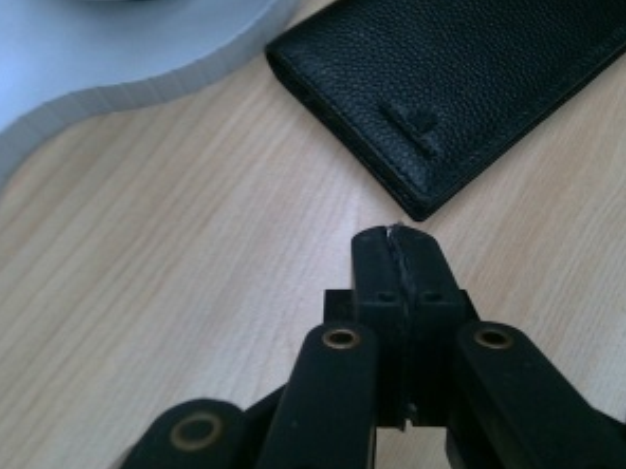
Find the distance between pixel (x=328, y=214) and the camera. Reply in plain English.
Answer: Along the camera's viewing axis, pixel (x=328, y=214) is 17.4 cm out.
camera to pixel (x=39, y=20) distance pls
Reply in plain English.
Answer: In this image, the depth of pixel (x=39, y=20) is roughly 19.9 cm.
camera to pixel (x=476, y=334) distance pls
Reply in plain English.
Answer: Pixel (x=476, y=334) is at a depth of 7.2 cm.
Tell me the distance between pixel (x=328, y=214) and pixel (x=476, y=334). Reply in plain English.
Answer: Straight-line distance, pixel (x=328, y=214) to pixel (x=476, y=334): 10.6 cm.
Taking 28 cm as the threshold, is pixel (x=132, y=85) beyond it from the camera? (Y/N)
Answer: N.
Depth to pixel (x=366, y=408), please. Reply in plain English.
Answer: Judging by eye, pixel (x=366, y=408) is 5.8 cm from the camera.
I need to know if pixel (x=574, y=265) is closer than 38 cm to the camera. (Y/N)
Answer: Y.
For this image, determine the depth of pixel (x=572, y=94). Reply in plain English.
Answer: The estimated depth of pixel (x=572, y=94) from the camera is 17.9 cm.
